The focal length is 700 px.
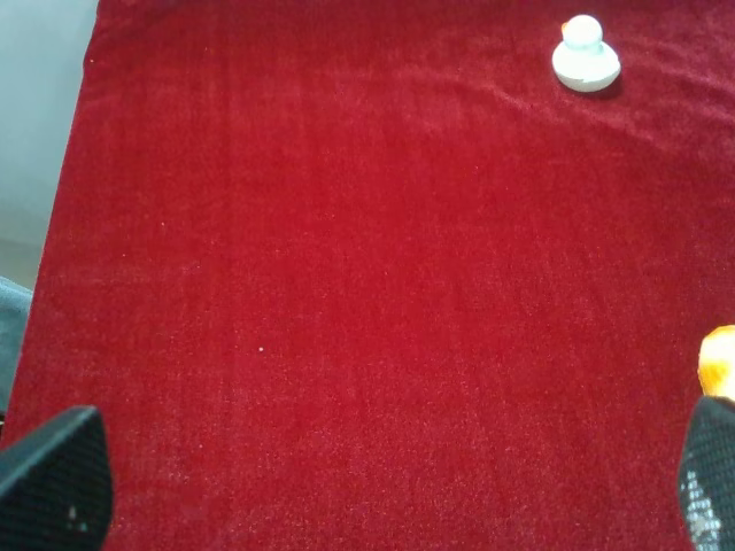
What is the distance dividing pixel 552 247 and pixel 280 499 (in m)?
0.225

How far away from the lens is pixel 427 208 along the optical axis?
0.465m

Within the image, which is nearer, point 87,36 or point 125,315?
point 125,315

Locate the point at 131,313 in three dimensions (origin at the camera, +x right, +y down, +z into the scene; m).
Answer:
(-0.144, 0.026, 0.431)

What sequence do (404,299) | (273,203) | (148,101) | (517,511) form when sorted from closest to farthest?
(517,511) → (404,299) → (273,203) → (148,101)

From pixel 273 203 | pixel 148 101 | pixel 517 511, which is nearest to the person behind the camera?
pixel 517 511

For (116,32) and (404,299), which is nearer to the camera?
(404,299)

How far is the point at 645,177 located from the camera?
47.2 centimetres

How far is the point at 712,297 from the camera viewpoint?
1.380 feet

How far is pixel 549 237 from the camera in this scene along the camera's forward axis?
44.9 centimetres

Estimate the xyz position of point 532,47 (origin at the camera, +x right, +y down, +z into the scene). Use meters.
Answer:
(0.128, -0.174, 0.545)

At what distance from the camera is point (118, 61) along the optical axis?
1.832 ft

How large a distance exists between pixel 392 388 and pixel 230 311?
112 millimetres

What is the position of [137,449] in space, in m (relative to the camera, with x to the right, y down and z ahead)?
(-0.125, 0.097, 0.385)

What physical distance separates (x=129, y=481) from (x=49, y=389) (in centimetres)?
7.7

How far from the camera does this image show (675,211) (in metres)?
0.455

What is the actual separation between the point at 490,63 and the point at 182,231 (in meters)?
0.265

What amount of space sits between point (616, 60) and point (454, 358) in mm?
272

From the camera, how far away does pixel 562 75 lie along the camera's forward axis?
52.0cm

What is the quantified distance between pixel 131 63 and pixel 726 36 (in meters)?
0.463

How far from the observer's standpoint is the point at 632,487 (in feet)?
1.190

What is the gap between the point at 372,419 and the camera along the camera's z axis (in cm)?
38.8

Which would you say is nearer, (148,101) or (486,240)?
(486,240)
